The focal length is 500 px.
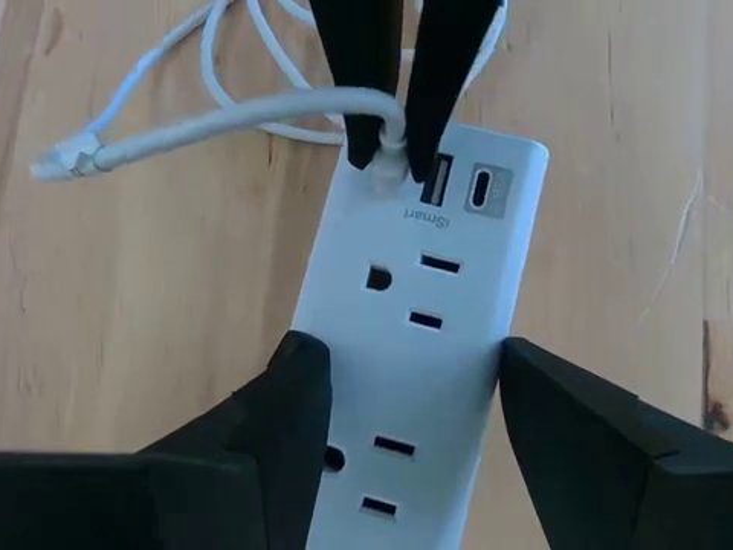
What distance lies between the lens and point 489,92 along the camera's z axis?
0.14 meters

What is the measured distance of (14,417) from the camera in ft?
0.46

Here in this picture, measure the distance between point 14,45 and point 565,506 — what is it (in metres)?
0.19

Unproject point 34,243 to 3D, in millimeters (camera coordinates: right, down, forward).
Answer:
(-99, -9, 145)

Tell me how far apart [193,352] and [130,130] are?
6.9cm

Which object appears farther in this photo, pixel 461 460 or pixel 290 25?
pixel 290 25

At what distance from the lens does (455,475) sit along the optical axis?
9.9 centimetres

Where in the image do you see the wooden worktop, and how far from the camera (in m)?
(100, 306), 0.142 m

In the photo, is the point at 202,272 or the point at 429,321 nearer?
the point at 429,321

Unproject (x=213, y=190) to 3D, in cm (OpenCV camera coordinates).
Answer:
(-4.5, -2.5, 14.3)

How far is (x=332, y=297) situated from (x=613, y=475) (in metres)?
0.06

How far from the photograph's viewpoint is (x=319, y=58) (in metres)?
0.15

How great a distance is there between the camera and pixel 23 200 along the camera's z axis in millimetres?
147

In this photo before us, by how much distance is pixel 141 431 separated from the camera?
5.42 inches

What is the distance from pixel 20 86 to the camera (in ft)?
0.49

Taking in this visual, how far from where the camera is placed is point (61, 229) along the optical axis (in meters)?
0.14

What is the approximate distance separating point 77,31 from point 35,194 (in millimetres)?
52
